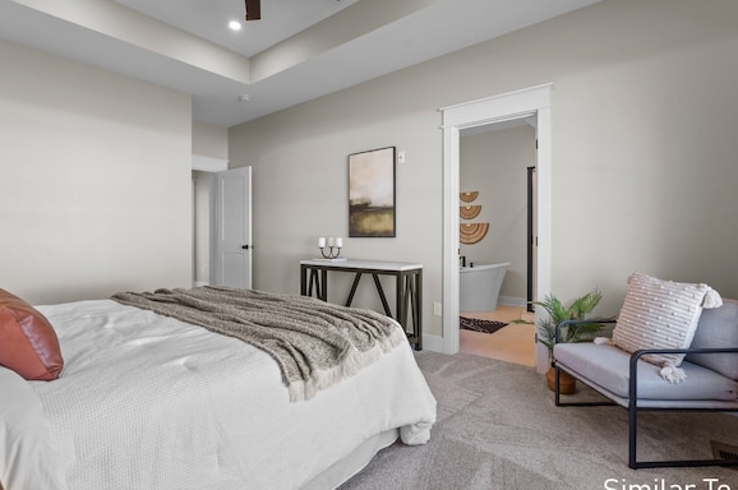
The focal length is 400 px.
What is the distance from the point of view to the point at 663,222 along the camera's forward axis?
2.57m

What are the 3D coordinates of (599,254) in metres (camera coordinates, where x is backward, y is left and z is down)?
(-2.83, -1.63, 0.07)

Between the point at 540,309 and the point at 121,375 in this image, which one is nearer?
the point at 121,375

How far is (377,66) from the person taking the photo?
3769 mm

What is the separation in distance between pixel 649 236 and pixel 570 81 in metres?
1.24

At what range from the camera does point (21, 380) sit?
1.10 metres

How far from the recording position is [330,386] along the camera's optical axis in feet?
5.05

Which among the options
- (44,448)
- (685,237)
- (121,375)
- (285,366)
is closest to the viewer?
(44,448)

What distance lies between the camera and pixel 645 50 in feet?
8.65

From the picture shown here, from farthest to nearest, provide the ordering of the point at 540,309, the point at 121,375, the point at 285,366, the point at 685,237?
the point at 540,309
the point at 685,237
the point at 285,366
the point at 121,375

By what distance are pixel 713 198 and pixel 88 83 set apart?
16.5 ft

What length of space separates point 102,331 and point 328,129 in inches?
128

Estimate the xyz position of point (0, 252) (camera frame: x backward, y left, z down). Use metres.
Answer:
(-3.26, 2.98, 0.06)

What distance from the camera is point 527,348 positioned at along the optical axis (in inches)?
146

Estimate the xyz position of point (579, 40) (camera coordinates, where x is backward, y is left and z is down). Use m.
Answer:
(-2.90, -1.52, -1.48)

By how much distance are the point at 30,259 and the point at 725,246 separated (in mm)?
5092

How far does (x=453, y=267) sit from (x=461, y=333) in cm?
110

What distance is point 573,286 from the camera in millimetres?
2936

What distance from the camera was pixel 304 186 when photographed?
187 inches

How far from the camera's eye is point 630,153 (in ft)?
8.80

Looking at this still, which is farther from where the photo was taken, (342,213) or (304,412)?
(342,213)

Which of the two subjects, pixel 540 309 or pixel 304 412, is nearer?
pixel 304 412

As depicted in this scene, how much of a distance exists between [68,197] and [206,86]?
1.69 metres
